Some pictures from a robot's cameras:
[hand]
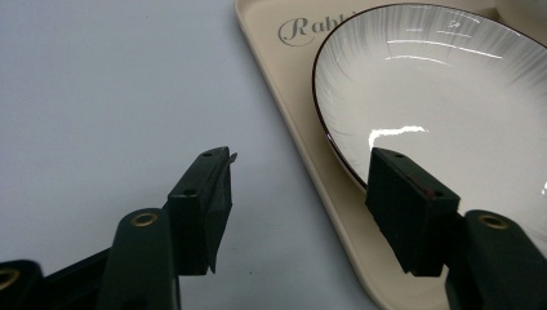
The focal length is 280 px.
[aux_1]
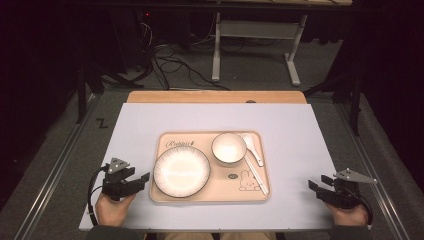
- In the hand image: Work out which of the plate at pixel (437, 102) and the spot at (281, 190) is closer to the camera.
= spot at (281, 190)
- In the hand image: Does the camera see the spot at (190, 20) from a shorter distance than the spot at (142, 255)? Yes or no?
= no
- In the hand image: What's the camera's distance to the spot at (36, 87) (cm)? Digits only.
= 17.9
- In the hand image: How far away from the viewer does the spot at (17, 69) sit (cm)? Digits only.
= 18.4
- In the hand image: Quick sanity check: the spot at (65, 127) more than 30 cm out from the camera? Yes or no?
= no
